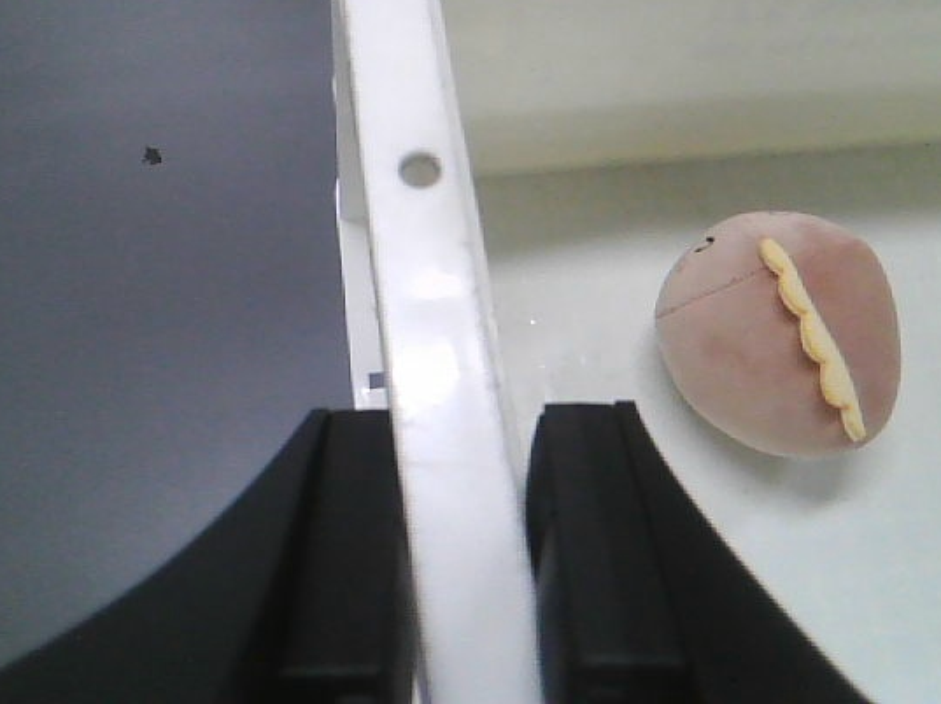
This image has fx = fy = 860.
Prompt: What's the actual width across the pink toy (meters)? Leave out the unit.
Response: 0.080

